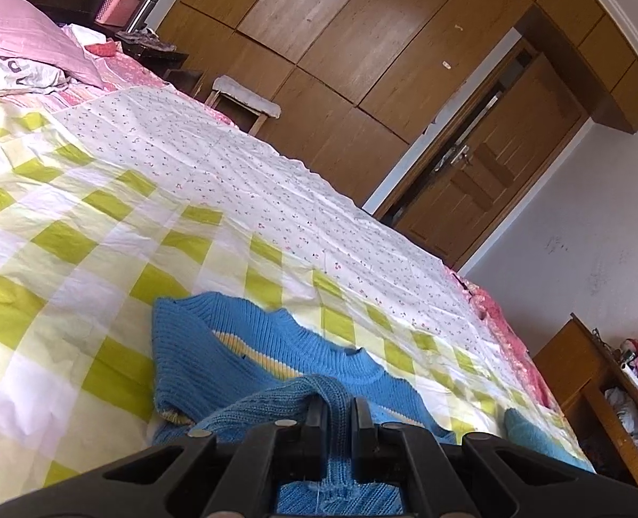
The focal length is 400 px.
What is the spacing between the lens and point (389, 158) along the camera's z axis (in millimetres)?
2348

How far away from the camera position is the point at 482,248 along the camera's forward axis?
325.7 centimetres

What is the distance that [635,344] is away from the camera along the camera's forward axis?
4.974ft

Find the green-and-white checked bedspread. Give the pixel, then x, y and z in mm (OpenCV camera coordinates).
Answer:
[44, 273], at (-229, 4, 274)

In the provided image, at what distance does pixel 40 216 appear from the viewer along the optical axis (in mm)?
326

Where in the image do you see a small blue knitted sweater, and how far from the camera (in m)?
(242,352), 0.347 m

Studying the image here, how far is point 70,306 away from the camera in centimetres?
26.7

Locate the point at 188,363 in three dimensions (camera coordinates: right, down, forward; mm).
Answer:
(-98, 76, 278)

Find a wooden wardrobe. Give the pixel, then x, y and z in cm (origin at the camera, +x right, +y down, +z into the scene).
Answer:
(364, 38), at (23.9, -126.5, 199.9)

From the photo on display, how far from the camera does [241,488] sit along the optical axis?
0.065 metres

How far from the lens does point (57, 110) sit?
1.867 ft

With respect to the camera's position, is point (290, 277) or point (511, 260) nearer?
point (290, 277)

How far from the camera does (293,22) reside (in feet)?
6.390

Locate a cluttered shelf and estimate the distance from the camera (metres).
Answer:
[630, 411], 1.076 metres

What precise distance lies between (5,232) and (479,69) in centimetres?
303.0

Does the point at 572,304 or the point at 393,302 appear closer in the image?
the point at 393,302

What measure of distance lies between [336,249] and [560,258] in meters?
2.311

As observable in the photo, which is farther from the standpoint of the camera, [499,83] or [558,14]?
[499,83]

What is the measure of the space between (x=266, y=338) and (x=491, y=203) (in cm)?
302.8

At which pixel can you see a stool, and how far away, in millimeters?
(244, 97), 1877 millimeters

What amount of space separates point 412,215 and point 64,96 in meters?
2.565

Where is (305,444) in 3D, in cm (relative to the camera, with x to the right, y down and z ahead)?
(-0.4, 4.8, 9.5)
